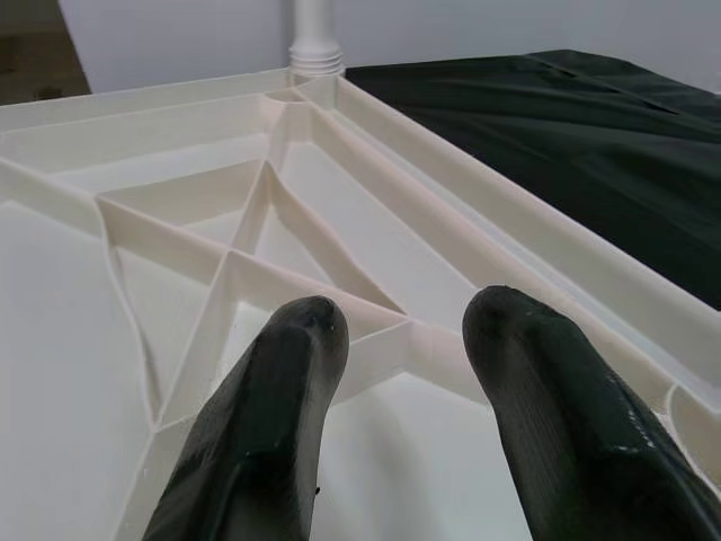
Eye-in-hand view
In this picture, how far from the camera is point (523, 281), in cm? 21.1 centimetres
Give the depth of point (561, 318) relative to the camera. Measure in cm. 7.8 centimetres
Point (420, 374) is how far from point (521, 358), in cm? 11.0 centimetres
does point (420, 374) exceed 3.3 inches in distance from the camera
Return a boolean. true
